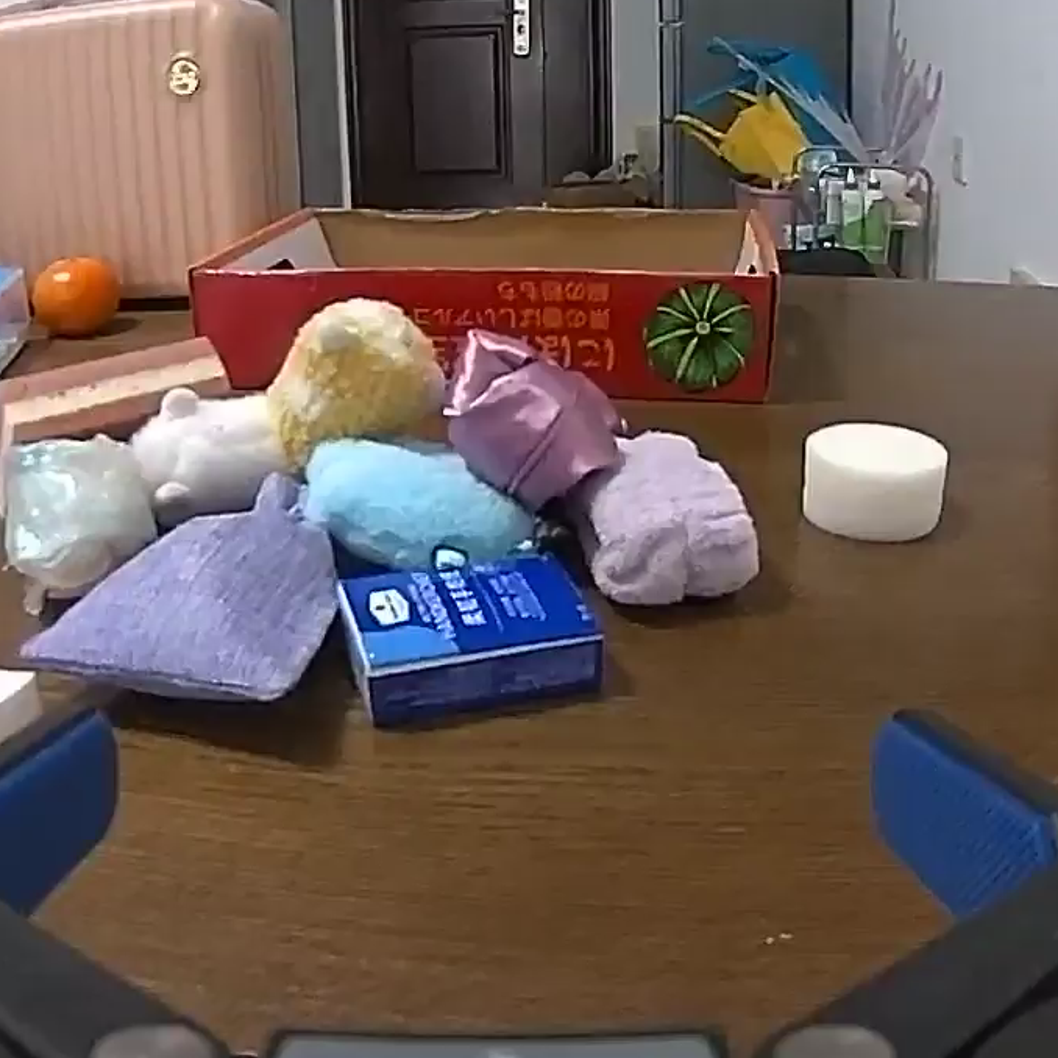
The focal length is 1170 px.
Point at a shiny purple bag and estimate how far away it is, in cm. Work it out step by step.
Pixel: (536, 411)
Endpoints: (452, 373), (600, 472)
Apparent span = √((600 − 452)² + (472 − 373)²) = 178 px
True span ≈ 6.4 cm
Depth = focal length × true span / apparent span = 1170 × 6.4 / 178 = 42.1 cm
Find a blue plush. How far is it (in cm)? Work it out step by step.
Pixel: (418, 504)
Endpoints: (301, 498), (533, 515)
Apparent span = √((533 − 301)² + (515 − 498)²) = 233 px
True span ≈ 8.3 cm
Depth = focal length × true span / apparent span = 1170 × 8.3 / 233 = 41.7 cm
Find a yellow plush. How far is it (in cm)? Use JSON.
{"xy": [356, 379], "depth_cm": 43.5}
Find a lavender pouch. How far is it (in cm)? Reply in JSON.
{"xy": [200, 614], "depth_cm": 33.7}
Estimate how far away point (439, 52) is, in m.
4.97
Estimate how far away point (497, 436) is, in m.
0.41
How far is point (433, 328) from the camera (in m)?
0.64
